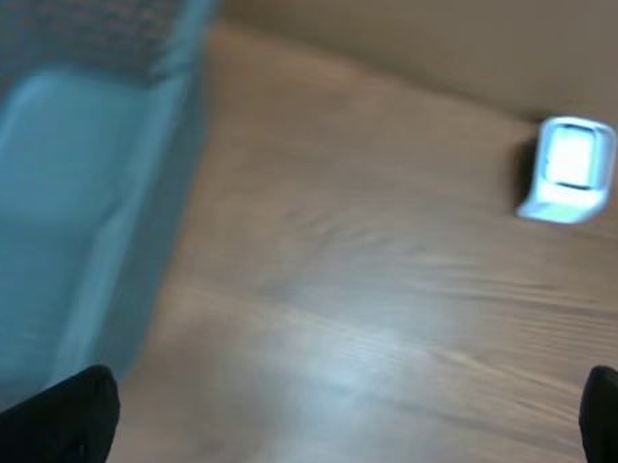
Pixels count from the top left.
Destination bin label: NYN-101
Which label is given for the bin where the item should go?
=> The destination bin label is NYN-101.
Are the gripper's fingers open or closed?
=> Open
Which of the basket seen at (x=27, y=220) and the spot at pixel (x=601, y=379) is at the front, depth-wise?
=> The spot at pixel (x=601, y=379) is closest.
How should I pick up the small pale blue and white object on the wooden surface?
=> Grip it gently by its opposite sides and lift it straight up.
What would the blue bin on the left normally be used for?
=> It is normally used for holding or carrying items.
